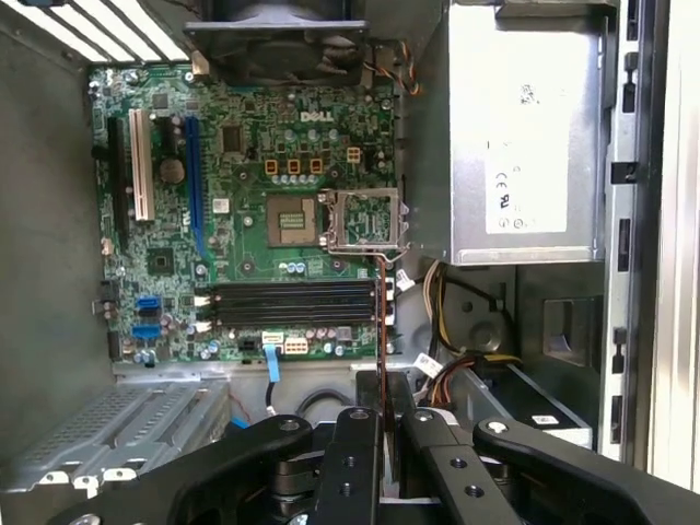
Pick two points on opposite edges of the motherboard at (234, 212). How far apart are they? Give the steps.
True span ≈ 24.8 cm
Edges: (100, 217), (403, 206)
Span in the image = √((403 − 100)² + (217 − 206)²) = 303 px
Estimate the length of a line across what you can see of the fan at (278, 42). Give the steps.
True span ≈ 9.0 cm
Edges: (193, 42), (364, 42)
Span in the image = 364 − 193 = 171 px
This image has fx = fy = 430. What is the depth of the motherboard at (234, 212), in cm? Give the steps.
Depth = focal length × true span ÷ span in the image = 430 × 24.8 ÷ 303 = 35.2 cm
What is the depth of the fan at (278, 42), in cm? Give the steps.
Depth = focal length × true span ÷ span in the image = 430 × 9.0 ÷ 171 = 22.6 cm
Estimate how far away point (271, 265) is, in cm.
36.3
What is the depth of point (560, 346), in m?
0.233
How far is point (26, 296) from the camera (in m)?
0.274
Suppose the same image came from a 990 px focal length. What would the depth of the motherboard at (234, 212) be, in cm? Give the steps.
Depth = focal length × true span ÷ span in the image = 990 × 24.8 ÷ 303 = 81.0 cm
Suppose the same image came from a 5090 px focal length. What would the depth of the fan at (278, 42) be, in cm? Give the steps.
Depth = focal length × true span ÷ span in the image = 5090 × 9.0 ÷ 171 = 267.9 cm
